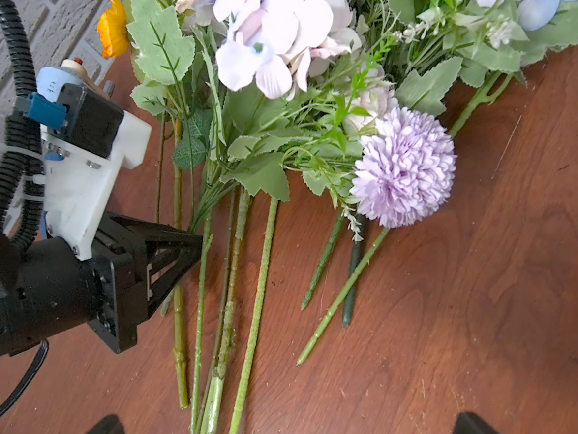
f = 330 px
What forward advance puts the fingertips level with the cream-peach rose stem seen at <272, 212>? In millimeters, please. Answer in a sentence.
Along the gripper's pointing direction, the cream-peach rose stem seen at <272, 212> lies ahead of the fingertips by 216 mm.
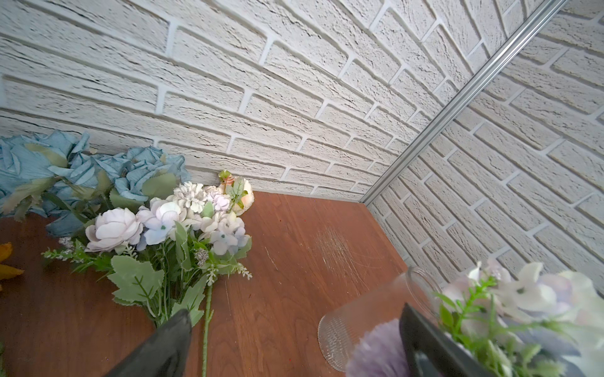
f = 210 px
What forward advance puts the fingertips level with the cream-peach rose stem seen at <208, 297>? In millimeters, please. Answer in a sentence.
Along the gripper's pointing direction, the cream-peach rose stem seen at <208, 297> lies ahead of the fingertips by 153 mm.
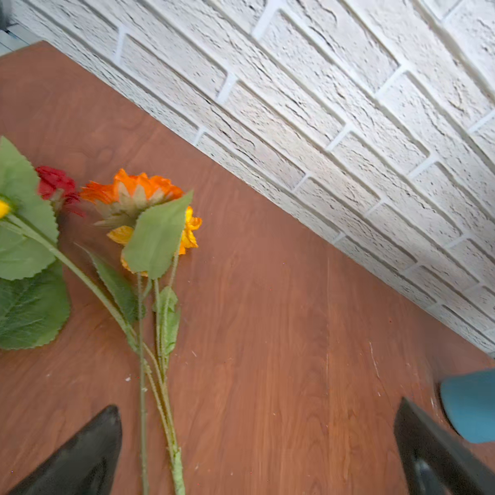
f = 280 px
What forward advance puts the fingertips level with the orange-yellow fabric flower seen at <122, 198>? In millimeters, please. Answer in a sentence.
Along the gripper's pointing direction, the orange-yellow fabric flower seen at <122, 198> lies ahead of the fingertips by 196 mm.
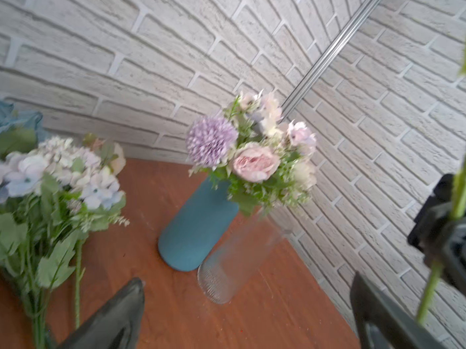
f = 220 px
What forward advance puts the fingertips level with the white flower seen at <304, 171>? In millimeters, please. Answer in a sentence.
Along the gripper's pointing direction, the white flower seen at <304, 171> lies ahead of the fingertips by 215 mm.
